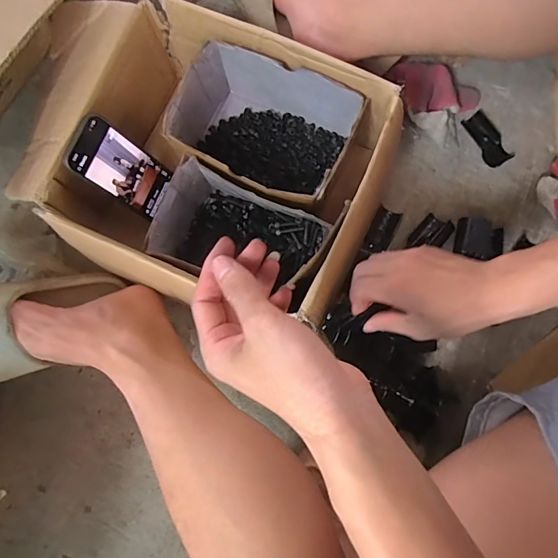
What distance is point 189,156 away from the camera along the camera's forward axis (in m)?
0.488

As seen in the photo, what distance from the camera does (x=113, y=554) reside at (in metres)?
0.500

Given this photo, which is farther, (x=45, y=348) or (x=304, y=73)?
(x=304, y=73)

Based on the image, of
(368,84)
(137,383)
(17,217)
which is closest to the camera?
(137,383)

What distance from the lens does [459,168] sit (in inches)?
22.95

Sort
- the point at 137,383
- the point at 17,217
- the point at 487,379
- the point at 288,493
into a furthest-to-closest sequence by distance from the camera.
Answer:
the point at 17,217, the point at 487,379, the point at 137,383, the point at 288,493

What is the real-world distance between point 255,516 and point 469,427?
0.866ft

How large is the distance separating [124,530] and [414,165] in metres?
0.599

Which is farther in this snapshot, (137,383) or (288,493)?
(137,383)

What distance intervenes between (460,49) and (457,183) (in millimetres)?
173

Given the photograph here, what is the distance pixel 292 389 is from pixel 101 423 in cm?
39.5

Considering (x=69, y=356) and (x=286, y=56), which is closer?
(x=69, y=356)

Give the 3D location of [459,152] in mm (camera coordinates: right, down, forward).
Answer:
(253, -178, 587)

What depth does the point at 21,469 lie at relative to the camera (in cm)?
51.9

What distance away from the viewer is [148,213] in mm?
547

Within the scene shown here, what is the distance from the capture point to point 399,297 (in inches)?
14.95

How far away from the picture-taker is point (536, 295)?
35.0 centimetres

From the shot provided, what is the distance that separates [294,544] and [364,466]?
0.136 meters

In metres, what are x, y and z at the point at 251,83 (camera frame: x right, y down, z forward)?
(-0.037, -0.264, 0.565)

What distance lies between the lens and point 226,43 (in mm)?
511

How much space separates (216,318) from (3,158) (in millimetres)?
530

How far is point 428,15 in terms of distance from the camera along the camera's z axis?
448mm

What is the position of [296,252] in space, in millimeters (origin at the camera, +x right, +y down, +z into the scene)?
(22, -33, 515)
